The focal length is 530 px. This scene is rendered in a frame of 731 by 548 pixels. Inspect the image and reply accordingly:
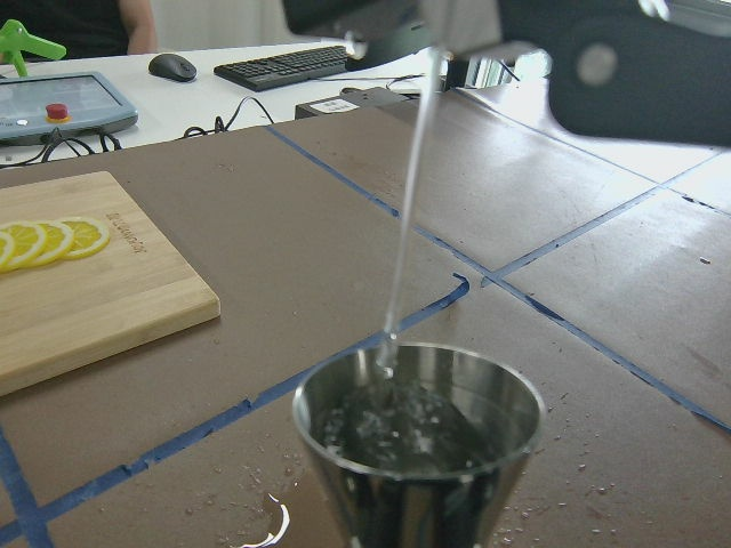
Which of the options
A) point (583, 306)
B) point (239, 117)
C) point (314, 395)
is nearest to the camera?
point (314, 395)

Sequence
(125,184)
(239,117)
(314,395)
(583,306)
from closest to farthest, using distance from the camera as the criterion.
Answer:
(314,395) → (583,306) → (125,184) → (239,117)

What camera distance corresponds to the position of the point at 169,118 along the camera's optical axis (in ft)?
3.151

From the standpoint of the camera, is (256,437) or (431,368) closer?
(431,368)

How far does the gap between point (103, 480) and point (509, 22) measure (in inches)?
12.10

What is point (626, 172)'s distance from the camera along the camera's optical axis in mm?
767

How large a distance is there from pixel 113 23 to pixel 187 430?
1.474 m

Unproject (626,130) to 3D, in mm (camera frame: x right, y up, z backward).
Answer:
(40, 23, -82)

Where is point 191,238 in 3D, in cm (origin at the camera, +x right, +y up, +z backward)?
(-16.1, 3.6, -48.9)

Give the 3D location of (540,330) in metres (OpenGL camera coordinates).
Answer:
(0.148, -0.045, -0.450)

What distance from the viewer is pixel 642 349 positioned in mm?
447

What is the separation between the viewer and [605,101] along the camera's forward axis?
0.266 ft

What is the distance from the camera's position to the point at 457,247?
53.9 cm

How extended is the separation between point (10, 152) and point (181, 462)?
689 millimetres

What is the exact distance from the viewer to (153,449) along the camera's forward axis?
311 mm

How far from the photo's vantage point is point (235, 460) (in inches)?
12.30

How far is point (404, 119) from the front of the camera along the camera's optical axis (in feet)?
2.695

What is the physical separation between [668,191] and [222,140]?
60.5cm

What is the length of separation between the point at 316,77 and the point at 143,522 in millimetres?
1155

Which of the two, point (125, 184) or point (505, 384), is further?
point (125, 184)

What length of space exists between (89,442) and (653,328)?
0.451 metres

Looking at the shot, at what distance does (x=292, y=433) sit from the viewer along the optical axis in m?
0.333
